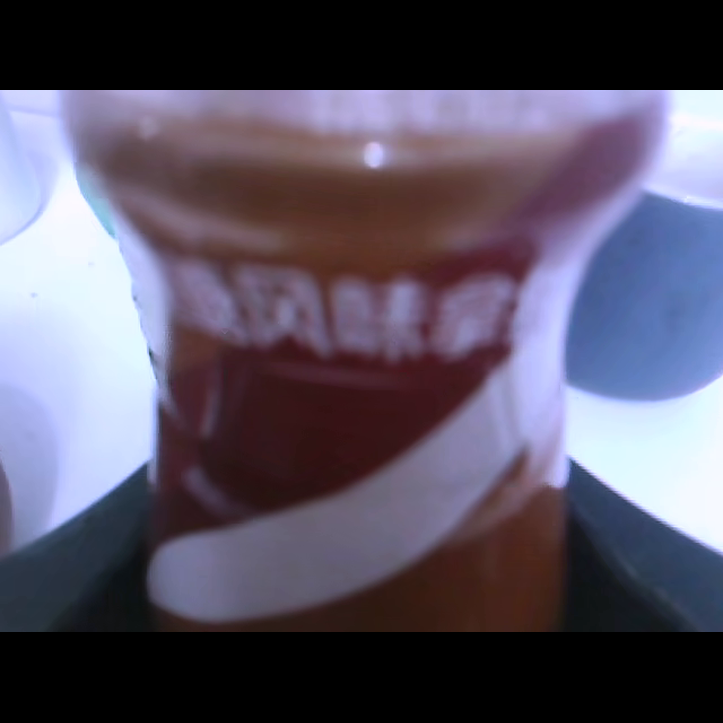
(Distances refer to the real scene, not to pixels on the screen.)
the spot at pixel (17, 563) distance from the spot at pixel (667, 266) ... 171 millimeters
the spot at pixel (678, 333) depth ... 178 millimeters
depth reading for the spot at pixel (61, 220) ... 273 millimeters
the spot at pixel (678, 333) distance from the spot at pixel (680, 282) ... 20 millimeters
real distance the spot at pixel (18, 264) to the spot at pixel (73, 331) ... 57 millimeters
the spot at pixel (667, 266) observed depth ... 166 millimeters
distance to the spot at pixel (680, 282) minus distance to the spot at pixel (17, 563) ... 98 millimeters
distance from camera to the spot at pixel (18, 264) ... 245 millimeters
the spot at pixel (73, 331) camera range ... 216 millimeters
